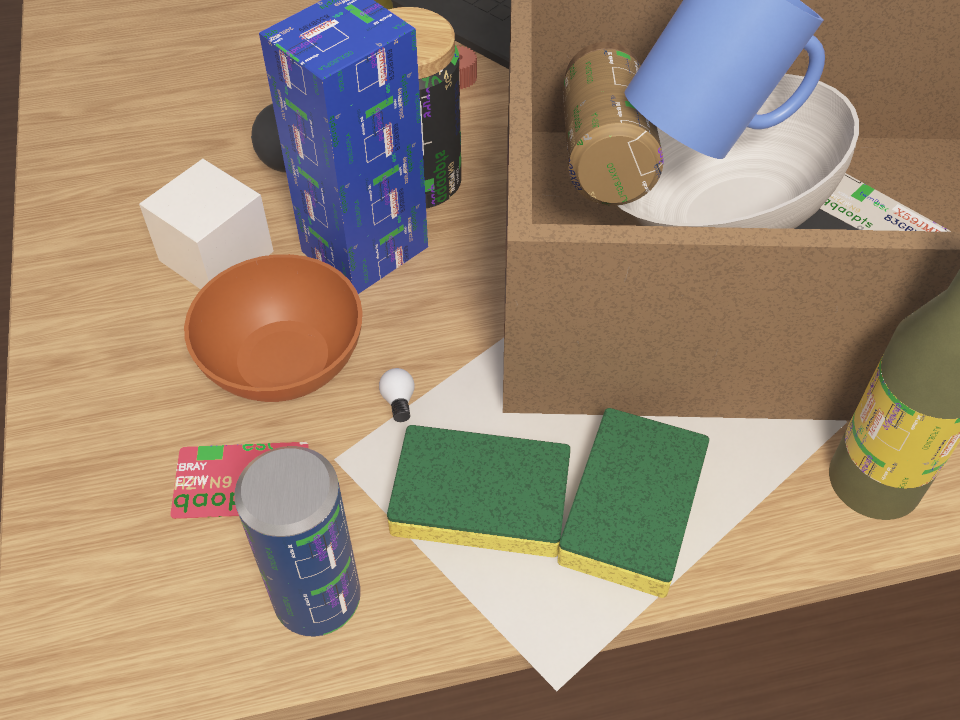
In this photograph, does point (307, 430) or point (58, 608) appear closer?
point (58, 608)

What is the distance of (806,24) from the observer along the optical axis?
63.8cm

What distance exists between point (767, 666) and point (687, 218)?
754 mm

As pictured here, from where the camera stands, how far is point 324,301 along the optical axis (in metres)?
0.765

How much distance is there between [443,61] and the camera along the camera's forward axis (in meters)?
0.747

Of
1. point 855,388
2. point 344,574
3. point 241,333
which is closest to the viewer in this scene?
point 344,574

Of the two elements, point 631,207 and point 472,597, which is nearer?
point 472,597

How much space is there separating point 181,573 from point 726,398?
14.50 inches

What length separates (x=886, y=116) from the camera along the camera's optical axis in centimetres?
87.7

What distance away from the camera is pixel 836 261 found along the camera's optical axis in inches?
23.65

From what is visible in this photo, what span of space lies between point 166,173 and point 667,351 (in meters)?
0.453

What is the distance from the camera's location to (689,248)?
596 mm

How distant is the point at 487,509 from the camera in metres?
0.655

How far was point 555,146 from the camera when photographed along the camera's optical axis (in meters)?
0.889

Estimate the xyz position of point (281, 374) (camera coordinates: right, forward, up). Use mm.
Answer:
(-139, 745, -10)

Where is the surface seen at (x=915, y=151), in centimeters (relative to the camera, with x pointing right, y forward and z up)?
(36.2, 88.5, 17.3)

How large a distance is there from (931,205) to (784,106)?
20.9 centimetres

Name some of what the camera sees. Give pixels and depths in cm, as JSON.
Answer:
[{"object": "mug", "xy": [725, 69], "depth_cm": 64.6}, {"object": "cube", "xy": [206, 223], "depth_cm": 75.4}]
